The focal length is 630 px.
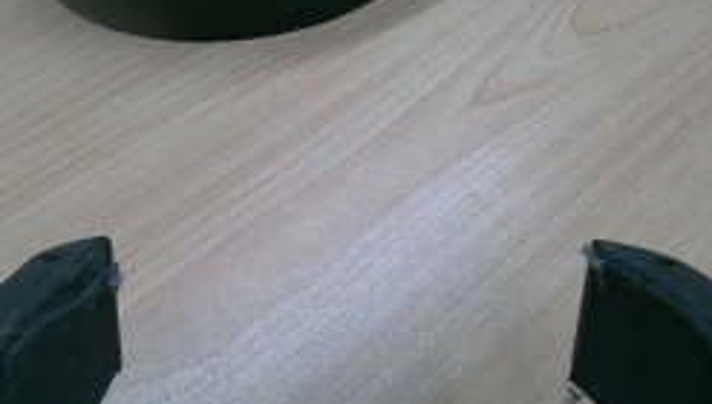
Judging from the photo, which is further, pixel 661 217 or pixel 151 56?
pixel 151 56

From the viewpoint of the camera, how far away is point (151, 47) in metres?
0.19

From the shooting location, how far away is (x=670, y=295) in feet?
0.26

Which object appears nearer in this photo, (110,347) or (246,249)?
(110,347)

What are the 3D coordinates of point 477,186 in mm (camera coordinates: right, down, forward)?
(29, -4, 160)

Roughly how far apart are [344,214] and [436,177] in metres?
0.03

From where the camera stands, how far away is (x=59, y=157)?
0.530 feet

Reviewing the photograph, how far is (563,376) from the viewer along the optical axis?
0.13 metres

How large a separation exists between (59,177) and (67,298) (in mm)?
89

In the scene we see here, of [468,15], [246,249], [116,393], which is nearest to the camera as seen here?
[116,393]

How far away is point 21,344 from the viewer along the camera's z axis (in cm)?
6.6

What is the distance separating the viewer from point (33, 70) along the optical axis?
0.18 meters

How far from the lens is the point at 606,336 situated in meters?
0.09

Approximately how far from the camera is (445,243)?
5.83 inches

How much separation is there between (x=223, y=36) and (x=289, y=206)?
0.227ft

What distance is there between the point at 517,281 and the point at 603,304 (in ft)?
0.17

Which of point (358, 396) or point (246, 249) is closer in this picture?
point (358, 396)

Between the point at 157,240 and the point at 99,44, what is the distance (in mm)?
82

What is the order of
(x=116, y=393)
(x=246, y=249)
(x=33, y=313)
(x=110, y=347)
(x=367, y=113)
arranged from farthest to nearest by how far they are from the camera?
(x=367, y=113) > (x=246, y=249) > (x=116, y=393) > (x=110, y=347) > (x=33, y=313)

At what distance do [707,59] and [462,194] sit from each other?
0.298 ft

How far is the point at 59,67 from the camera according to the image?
185mm

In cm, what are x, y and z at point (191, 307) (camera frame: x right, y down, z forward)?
(-3.6, 2.3, 13.4)

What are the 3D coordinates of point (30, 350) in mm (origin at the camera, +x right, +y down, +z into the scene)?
(-37, 17, 67)
